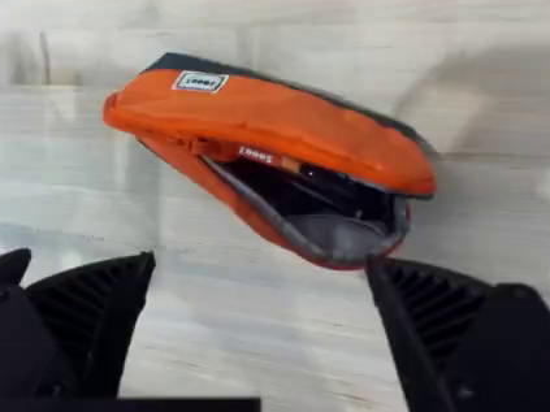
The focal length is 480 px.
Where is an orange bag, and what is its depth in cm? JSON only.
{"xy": [265, 139], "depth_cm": 27.5}
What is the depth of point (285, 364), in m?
0.41
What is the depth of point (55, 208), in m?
0.46
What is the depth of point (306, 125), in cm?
28.1
